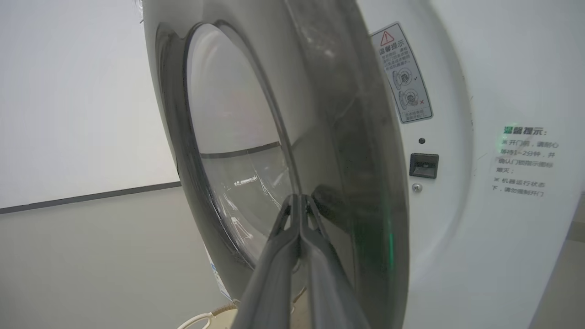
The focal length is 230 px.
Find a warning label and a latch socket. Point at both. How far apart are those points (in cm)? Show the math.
Warning label: pixel (401, 73), depth ≈ 14.2 cm
Latch socket: pixel (424, 165), depth ≈ 15.2 cm
Offset in the image plane ≈ 6.2 cm
Depth offset = 15.2 − 14.2 = 1.0 cm
Distance = √(offset in the image plane² + depth offset²) = √(6.2² + 1.0²) = 6.3 cm
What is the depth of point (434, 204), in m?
0.15
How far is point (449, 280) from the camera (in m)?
0.15
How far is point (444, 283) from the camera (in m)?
0.15
